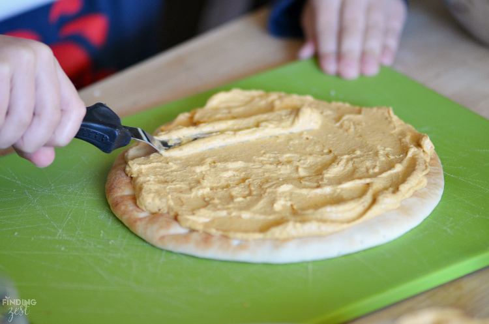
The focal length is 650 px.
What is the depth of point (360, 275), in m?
0.343
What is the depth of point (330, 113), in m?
0.446
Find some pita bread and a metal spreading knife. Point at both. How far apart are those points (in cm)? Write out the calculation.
Pita bread: at (270, 250), depth ≈ 34.7 cm
Metal spreading knife: at (115, 132), depth ≈ 36.9 cm
Difference across the image ≈ 10.8 cm
Depth difference = 36.9 - 34.7 = 2.2 cm
Distance = √(difference across the image² + depth difference²) = √(10.8² + 2.2²) = 11.0 cm
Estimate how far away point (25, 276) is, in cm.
35.7
